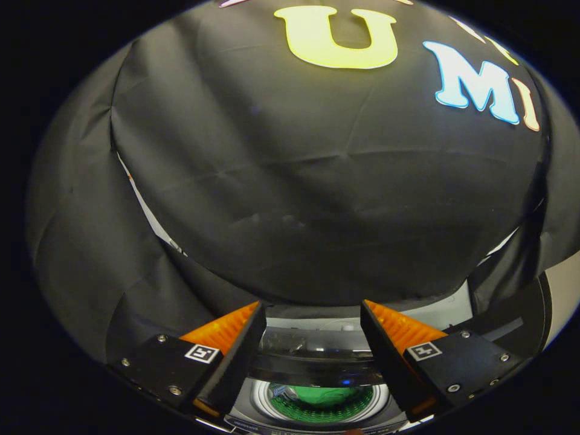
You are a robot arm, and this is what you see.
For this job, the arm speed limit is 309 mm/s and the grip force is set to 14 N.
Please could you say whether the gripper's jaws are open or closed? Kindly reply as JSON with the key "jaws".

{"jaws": "open"}

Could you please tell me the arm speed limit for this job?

309 mm/s

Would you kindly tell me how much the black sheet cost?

I'm sorry, but the photo can't show what the black sheet cost.

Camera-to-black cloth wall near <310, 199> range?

approx. 0.55 meters

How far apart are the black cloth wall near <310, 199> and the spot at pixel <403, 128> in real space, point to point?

approx. 0.35 meters

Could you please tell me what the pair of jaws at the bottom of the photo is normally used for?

Gripping and holding objects

